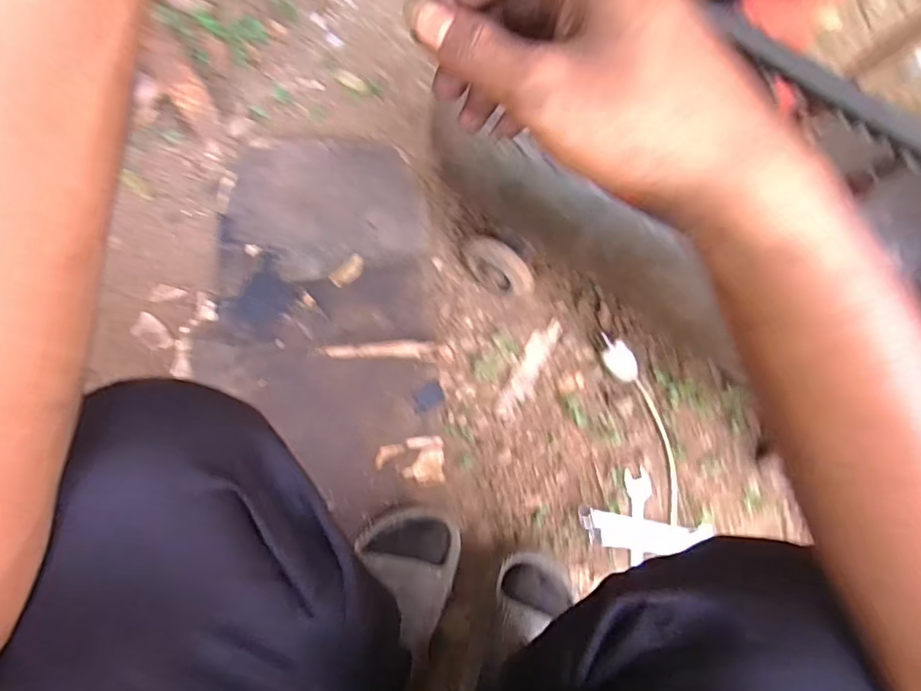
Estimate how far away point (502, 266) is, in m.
0.656
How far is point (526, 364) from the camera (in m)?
0.694
